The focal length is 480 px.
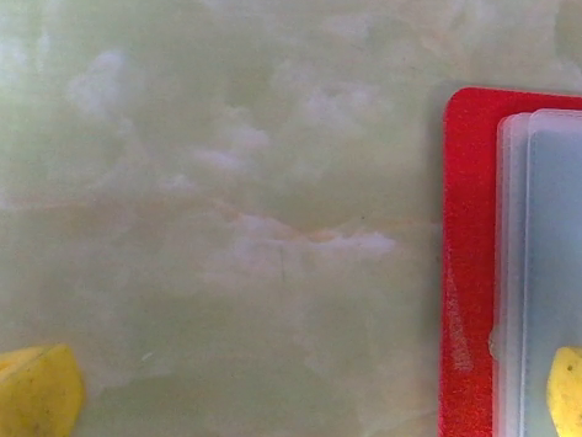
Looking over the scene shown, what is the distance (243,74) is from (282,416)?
72mm

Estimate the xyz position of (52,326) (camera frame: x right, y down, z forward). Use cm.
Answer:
(-4.7, 2.1, 9.8)

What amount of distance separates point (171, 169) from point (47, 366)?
0.043 metres

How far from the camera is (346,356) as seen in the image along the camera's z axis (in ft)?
0.339

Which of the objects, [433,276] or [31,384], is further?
[433,276]

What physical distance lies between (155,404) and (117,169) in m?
0.048

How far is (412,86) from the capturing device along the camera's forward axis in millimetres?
107

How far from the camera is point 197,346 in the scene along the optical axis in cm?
10.1

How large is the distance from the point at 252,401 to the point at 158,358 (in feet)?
0.069

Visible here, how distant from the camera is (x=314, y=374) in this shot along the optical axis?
0.103 metres

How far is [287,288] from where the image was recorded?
10.3 centimetres

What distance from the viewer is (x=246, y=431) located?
0.101 metres

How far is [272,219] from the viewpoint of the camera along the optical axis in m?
0.103

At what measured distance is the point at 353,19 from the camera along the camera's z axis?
10.6 centimetres

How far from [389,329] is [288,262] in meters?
0.026

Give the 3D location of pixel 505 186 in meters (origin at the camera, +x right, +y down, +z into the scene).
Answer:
(0.047, -0.007, 0.104)

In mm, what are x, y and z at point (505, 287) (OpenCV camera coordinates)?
(47, 15, 105)

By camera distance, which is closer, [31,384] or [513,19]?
[31,384]

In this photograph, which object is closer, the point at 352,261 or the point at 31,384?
the point at 31,384

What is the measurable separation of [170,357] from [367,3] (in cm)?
8.8

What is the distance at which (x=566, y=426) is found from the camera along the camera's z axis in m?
0.090
